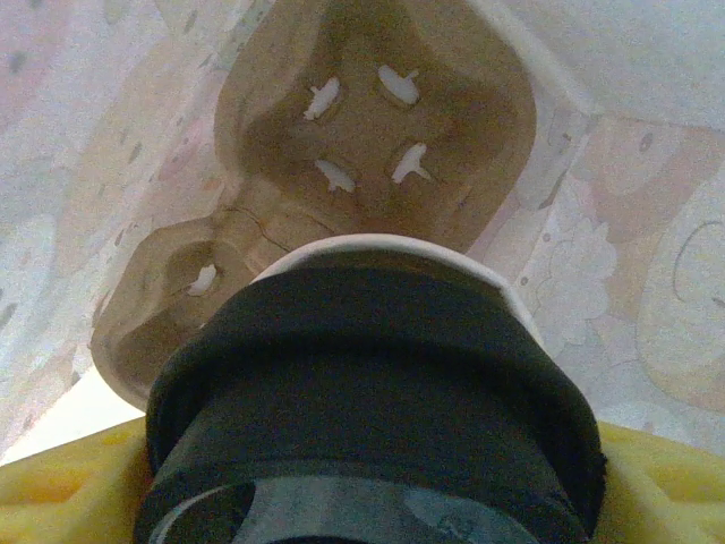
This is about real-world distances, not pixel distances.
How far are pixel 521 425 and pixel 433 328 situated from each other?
18mm

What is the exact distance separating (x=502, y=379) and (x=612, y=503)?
30 mm

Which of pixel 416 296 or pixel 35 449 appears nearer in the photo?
pixel 416 296

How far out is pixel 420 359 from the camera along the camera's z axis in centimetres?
6.5

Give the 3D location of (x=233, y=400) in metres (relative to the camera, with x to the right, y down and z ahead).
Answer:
(-0.017, 0.018, 0.063)

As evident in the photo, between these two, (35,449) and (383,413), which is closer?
(383,413)

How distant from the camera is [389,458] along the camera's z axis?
51 mm

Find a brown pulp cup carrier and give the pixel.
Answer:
(374, 125)

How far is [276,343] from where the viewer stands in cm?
6.6

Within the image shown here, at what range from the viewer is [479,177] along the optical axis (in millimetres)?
211

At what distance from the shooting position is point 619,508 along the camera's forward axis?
7.0 cm

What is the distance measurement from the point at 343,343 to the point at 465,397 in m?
0.019

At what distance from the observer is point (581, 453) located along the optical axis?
0.229 feet

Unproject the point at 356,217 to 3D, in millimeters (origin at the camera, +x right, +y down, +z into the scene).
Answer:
(0, -28, 220)

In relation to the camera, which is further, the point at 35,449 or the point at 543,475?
the point at 35,449

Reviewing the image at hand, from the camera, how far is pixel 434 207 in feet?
0.708

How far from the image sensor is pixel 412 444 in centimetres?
5.3

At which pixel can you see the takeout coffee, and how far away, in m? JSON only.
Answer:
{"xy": [374, 374], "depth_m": 0.062}

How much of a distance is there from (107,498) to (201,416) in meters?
0.022
